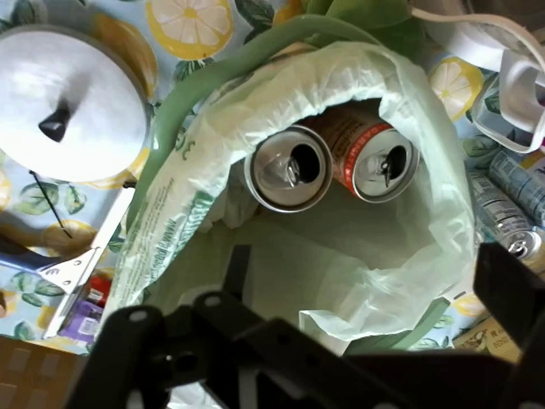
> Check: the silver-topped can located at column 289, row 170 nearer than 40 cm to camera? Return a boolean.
True
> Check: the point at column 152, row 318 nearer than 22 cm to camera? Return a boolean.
True
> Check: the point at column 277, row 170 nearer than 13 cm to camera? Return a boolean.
False
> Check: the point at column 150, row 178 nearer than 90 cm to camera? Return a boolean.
True
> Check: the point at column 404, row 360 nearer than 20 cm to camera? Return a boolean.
True
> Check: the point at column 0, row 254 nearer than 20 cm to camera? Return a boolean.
False
